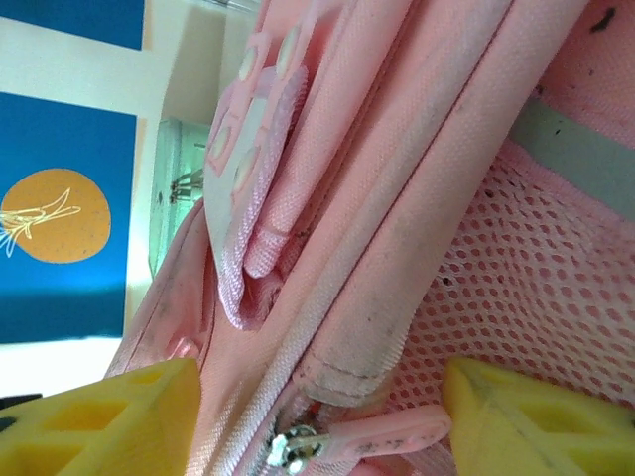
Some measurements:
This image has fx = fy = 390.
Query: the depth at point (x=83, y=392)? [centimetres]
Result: ~7.2 cm
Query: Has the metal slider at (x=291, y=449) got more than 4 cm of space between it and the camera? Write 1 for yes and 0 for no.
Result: 1
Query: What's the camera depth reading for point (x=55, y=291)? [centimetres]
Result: ~67.3 cm
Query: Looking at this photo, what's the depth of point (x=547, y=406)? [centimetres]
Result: ~7.1 cm
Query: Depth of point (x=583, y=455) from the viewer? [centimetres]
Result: ~5.8 cm
